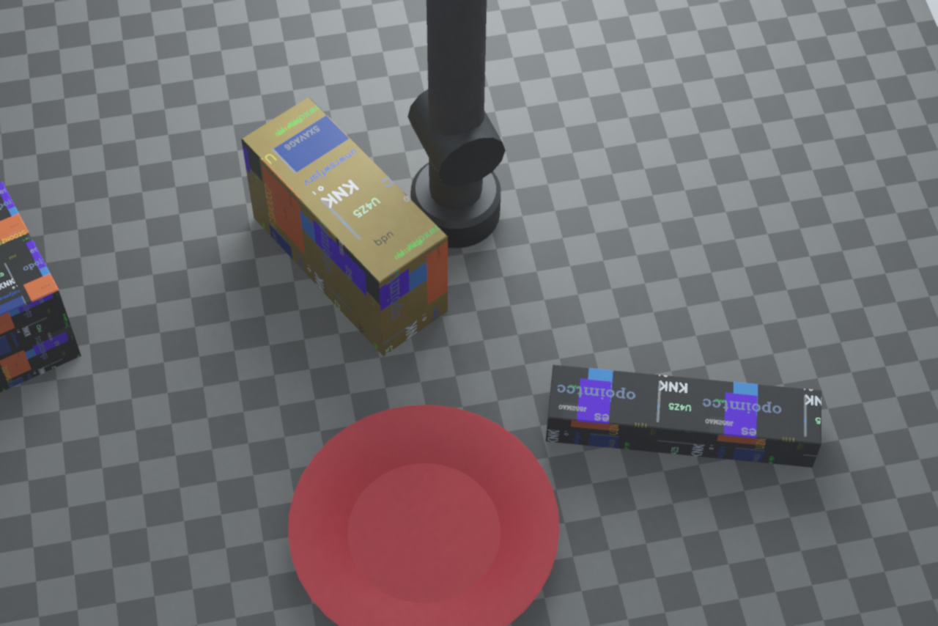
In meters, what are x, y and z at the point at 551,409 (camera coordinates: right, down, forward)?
(0.059, 0.070, 1.292)

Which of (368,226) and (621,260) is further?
(621,260)

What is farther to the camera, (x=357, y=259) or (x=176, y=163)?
(x=176, y=163)

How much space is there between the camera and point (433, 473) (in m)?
1.302

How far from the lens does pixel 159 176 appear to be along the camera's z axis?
56.84 inches

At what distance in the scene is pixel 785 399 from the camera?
4.258 feet

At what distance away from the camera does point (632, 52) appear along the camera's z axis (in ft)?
4.977

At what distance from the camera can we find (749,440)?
1285 mm

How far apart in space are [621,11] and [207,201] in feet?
1.298

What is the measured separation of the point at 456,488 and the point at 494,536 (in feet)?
0.153

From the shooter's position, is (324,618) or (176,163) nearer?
(324,618)

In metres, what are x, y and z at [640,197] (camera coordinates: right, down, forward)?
(0.137, -0.093, 1.438)

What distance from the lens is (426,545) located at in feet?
4.173

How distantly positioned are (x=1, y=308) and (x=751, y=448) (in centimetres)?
54.5

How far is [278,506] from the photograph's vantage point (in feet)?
4.236

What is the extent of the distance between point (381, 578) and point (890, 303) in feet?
1.485

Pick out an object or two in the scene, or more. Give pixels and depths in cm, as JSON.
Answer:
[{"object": "plate", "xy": [423, 522], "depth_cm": 128.1}]

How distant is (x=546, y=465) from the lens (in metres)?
1.310
